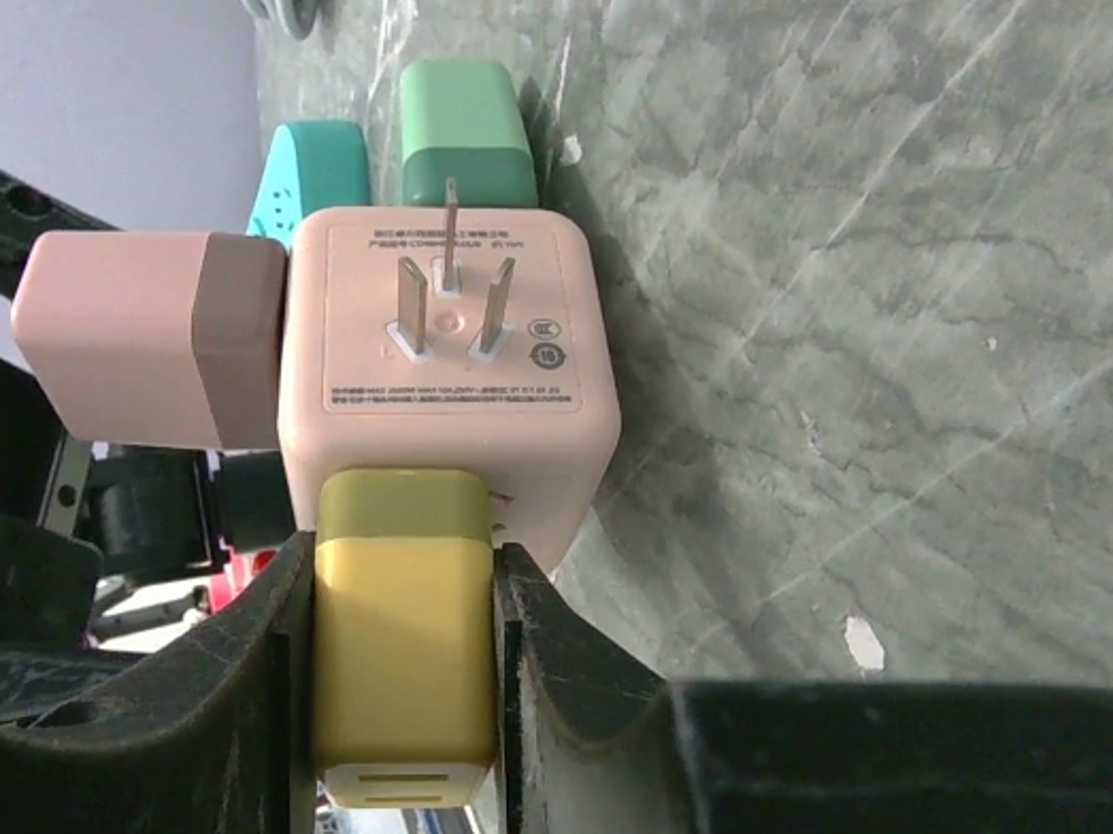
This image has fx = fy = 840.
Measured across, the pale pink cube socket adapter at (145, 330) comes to 4.5 cm.
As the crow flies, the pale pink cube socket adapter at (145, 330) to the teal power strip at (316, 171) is 20.9 cm.
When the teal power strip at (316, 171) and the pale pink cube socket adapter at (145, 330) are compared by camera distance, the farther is the teal power strip.
